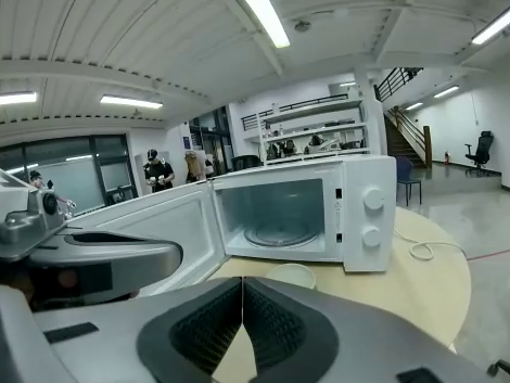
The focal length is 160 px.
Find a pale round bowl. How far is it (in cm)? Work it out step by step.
Location: (285, 277)
Opposite edges: (272, 268), (315, 279)
Size in the image = sqrt((315 - 272)^2 + (279 - 268)^2) = 44 px
Physical size: about 9.1 cm
Distance from the camera = focal length * physical size / size in the image = 160 * 9.1 / 44 = 33.1 cm
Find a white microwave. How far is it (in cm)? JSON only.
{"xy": [318, 209], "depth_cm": 59.0}
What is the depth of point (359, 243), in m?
0.292
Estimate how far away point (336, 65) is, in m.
2.417
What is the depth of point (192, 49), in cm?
186.5
